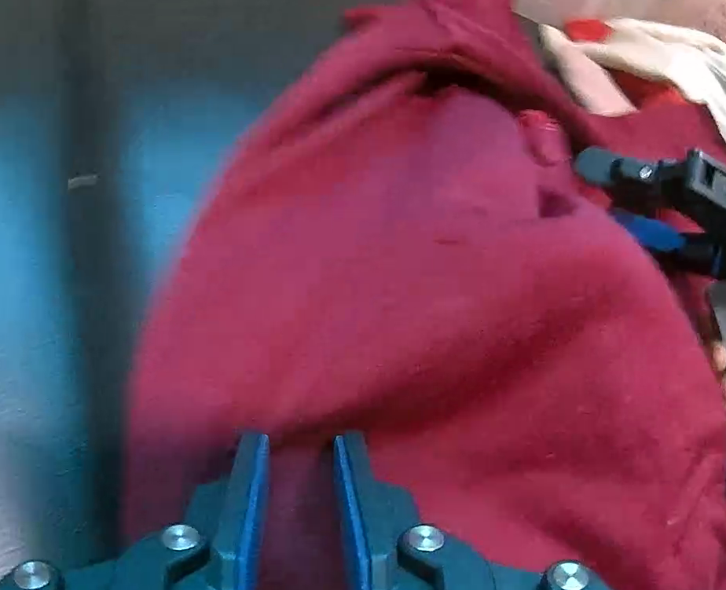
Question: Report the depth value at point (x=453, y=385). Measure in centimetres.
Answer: around 13 cm

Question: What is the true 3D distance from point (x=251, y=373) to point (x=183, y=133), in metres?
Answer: around 0.14 m

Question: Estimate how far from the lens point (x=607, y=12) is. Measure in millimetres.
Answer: around 641 mm

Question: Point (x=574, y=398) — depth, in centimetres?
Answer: around 13 cm

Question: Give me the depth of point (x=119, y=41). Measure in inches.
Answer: around 9 in

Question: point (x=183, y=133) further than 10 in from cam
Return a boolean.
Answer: false

